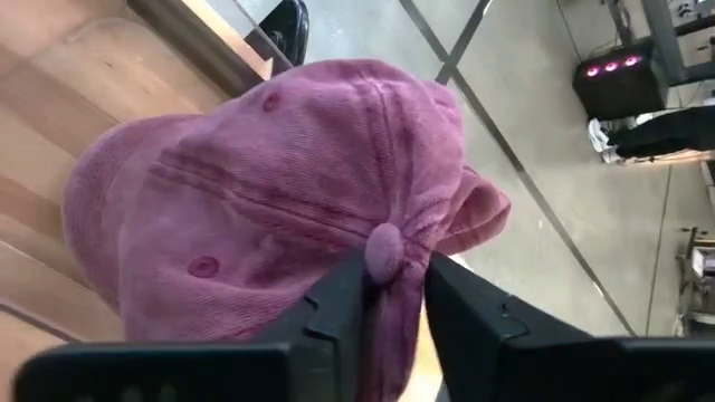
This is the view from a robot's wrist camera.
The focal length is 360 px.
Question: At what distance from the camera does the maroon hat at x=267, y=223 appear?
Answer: roughly 0.12 m

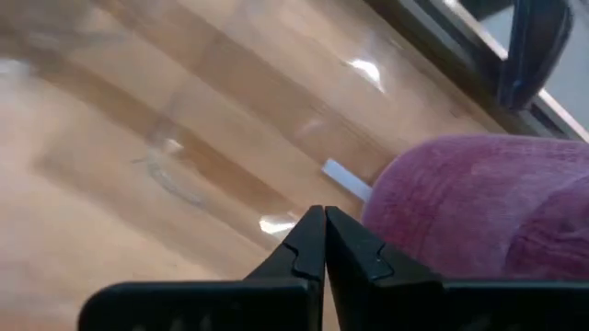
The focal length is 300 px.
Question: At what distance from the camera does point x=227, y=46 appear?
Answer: roughly 0.17 m

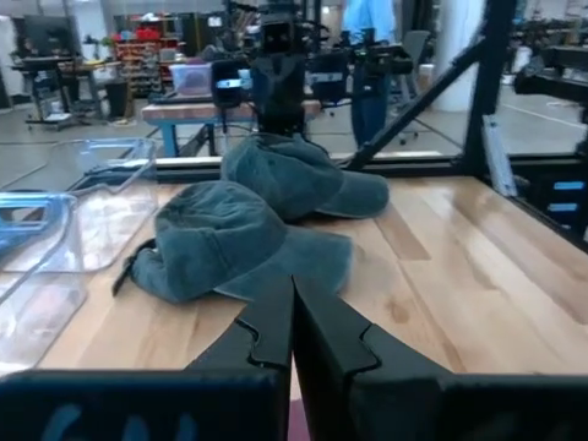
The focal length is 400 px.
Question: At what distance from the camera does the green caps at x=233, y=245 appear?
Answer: roughly 0.40 m

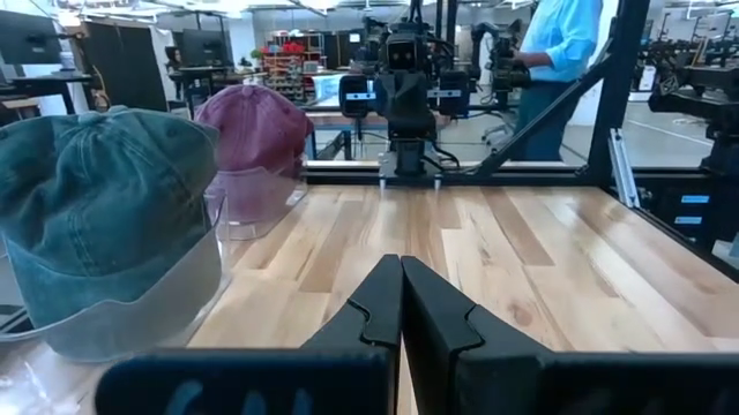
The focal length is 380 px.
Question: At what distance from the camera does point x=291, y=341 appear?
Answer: roughly 0.34 m

